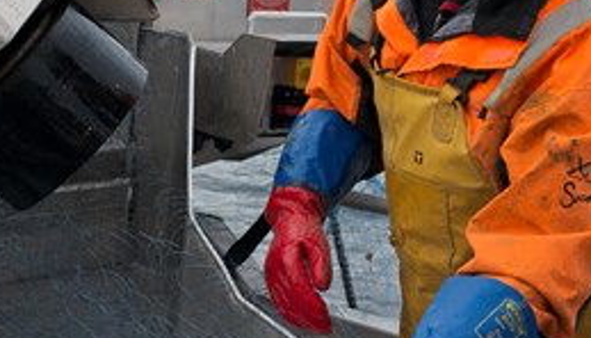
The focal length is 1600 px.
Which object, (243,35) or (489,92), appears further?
(243,35)

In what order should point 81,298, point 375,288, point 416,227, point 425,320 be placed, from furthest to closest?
1. point 375,288
2. point 81,298
3. point 416,227
4. point 425,320

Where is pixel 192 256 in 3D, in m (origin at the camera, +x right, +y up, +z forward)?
(-0.25, -0.21, 3.87)

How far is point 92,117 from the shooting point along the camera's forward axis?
3201mm

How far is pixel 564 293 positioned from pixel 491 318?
15 cm

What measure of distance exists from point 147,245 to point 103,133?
2.56ft

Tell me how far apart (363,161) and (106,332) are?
779 mm

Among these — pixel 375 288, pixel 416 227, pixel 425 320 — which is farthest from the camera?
pixel 375 288

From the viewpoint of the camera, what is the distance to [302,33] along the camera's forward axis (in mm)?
4287

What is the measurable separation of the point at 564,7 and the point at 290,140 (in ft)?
2.43

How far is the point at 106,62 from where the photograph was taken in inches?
125

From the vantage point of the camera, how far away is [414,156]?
3.01 m

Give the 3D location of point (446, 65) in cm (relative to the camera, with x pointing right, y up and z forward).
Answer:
(27, 19, 294)

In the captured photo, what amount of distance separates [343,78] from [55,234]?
91 centimetres

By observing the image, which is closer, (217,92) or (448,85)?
(448,85)

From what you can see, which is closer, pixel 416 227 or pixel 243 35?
pixel 416 227

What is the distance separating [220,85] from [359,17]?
3.14 feet

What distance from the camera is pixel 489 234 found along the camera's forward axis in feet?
8.88

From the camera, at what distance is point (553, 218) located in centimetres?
266

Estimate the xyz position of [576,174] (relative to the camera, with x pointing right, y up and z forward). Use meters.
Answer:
(0.46, -0.01, 2.65)

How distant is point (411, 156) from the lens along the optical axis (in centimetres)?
301

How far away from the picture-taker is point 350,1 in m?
3.31

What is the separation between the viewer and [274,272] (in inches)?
123
